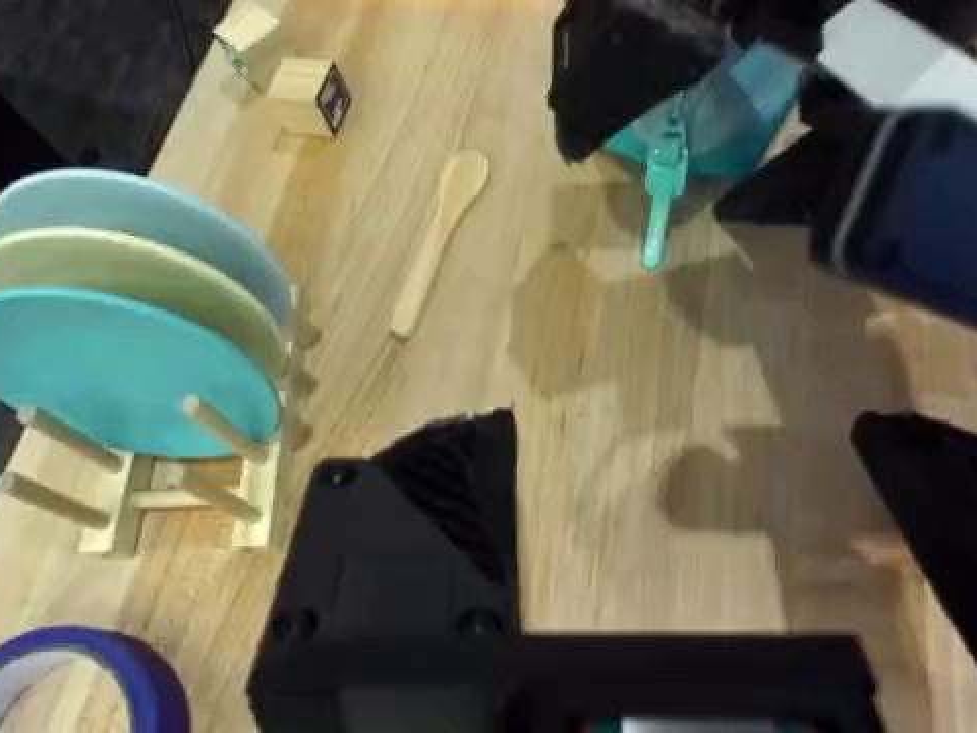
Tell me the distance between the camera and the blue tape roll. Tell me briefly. Approximately 30.7 centimeters.
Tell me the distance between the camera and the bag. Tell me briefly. Approximately 32.7 centimeters.
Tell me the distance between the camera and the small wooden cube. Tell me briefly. Approximately 39.2 centimeters.
